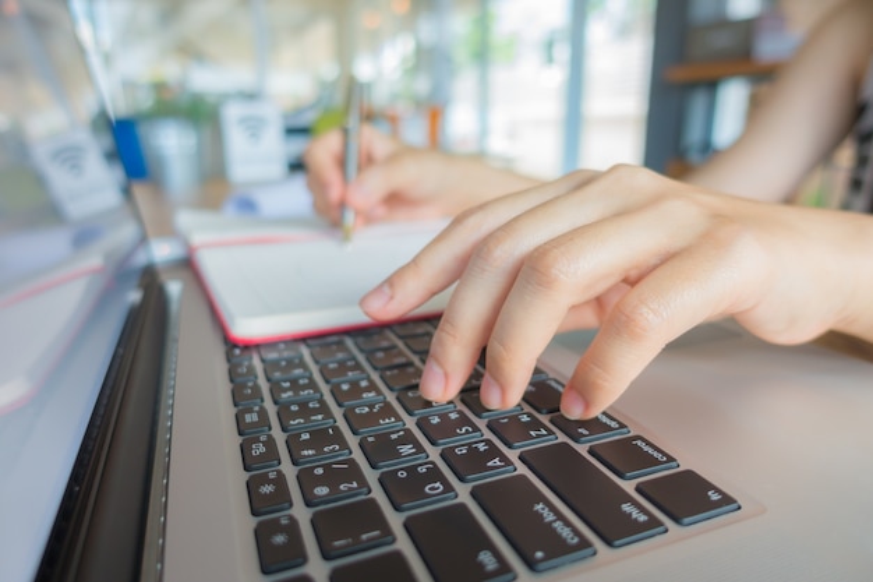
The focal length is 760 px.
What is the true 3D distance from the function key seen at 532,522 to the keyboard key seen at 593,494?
1.6 cm
